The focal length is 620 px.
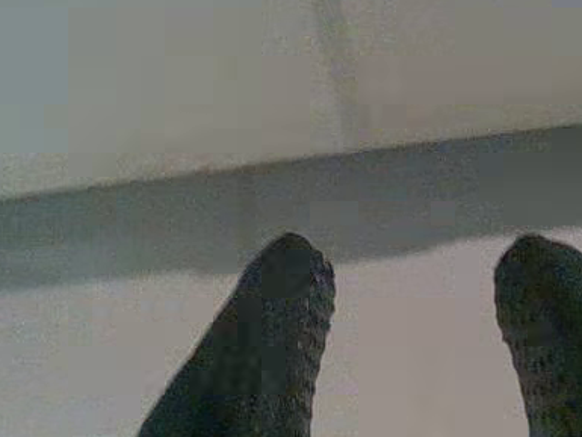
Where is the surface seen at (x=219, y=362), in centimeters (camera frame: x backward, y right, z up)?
(-7.1, -0.8, -1.6)

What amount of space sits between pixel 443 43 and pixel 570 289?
16.20 inches

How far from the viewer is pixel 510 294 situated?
95 mm

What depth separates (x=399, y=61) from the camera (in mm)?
481

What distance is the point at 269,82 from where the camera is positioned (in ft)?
1.661

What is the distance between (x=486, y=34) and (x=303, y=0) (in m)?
0.142

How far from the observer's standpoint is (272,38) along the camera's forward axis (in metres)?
0.446

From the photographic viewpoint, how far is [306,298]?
0.281ft

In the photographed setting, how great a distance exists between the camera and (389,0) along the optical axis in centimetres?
40.7

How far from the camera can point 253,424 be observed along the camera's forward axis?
6.5 centimetres

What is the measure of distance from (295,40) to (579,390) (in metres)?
0.411

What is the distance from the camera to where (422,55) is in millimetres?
473

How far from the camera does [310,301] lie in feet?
0.291

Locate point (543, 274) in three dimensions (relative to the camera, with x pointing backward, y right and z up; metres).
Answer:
(-0.083, 0.036, -0.008)

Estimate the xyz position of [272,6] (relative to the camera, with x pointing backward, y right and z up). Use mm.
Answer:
(-409, -11, 140)

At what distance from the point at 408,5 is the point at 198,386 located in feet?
1.284

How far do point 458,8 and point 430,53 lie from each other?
0.196 feet

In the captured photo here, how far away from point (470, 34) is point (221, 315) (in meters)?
0.417
